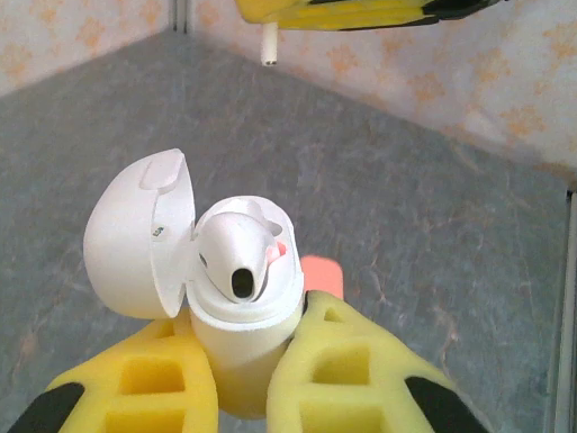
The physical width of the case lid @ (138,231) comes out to 19 millimetres.
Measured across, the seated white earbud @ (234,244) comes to 14 millimetres.
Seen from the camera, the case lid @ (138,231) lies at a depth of 69 millimetres.
